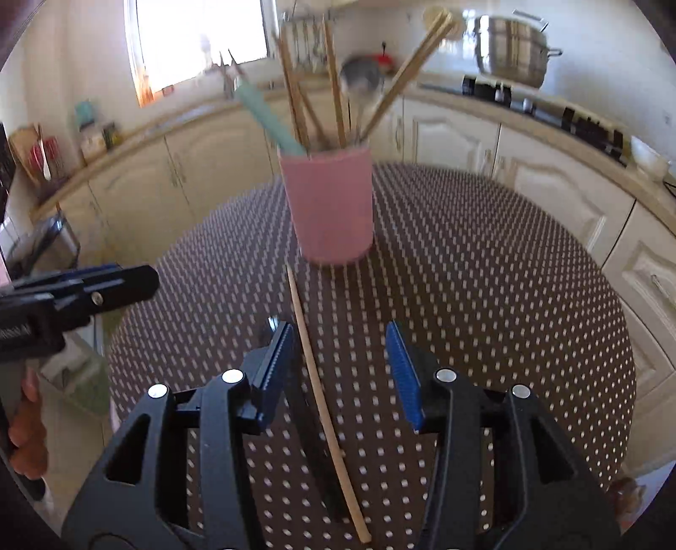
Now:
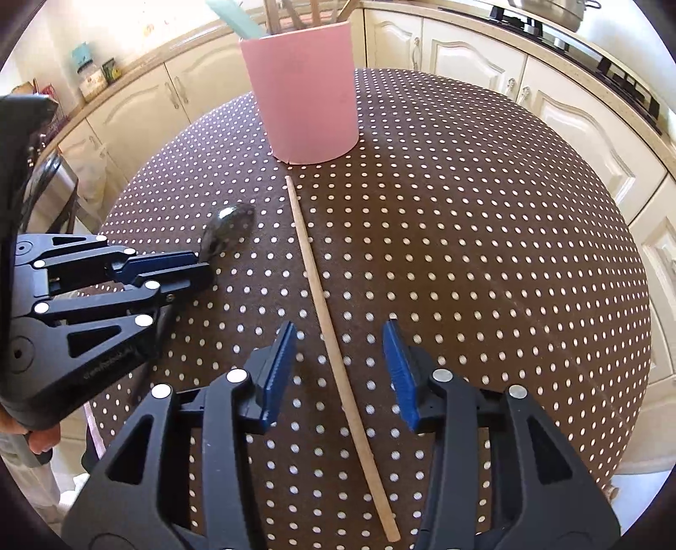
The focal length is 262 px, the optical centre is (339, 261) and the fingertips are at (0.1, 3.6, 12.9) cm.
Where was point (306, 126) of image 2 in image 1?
[336, 234]
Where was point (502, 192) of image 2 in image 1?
[491, 272]
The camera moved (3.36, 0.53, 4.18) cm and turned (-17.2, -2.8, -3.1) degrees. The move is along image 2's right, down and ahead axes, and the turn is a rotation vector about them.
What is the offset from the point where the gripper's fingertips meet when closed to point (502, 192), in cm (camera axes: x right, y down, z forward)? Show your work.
Match in image 1: (491, 272)
Lens distortion: too large to triangulate
Estimated depth ≈ 15.8 cm
Right of the camera ≈ 11.8 cm
Down from the camera ≈ -5.0 cm
From the fingertips = (right, down, depth) - fingertips = (11.8, -5.0, 15.8) - (0.1, 3.6, 12.9) = (11.7, -8.6, 2.9) cm
Would the fingertips close on that exact spot? no
